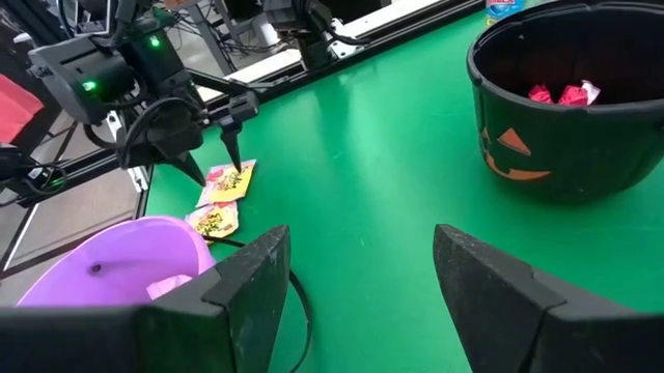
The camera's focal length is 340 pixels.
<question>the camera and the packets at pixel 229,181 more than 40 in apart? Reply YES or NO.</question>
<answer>NO</answer>
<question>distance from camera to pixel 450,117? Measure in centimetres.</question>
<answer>46.1 cm</answer>
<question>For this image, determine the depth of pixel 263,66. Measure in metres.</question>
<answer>0.713 m</answer>
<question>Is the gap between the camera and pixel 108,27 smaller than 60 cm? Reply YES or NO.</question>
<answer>YES</answer>
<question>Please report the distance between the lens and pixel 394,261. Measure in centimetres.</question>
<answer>34.5 cm</answer>
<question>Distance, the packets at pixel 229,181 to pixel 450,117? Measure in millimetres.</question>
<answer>328 mm</answer>
